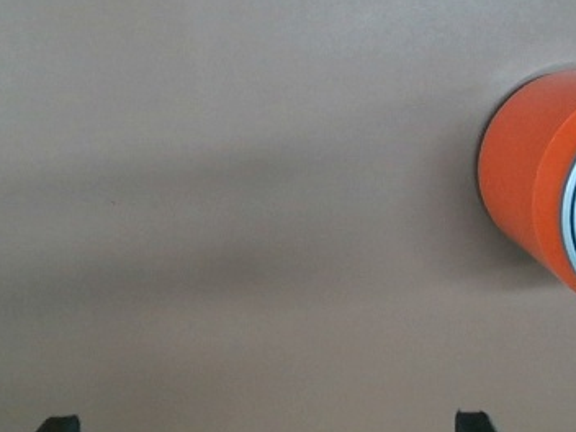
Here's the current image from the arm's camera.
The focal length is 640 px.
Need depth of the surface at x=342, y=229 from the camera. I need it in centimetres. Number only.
63.8
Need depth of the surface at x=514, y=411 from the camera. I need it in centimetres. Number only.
67.5
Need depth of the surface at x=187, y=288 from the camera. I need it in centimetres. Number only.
66.1
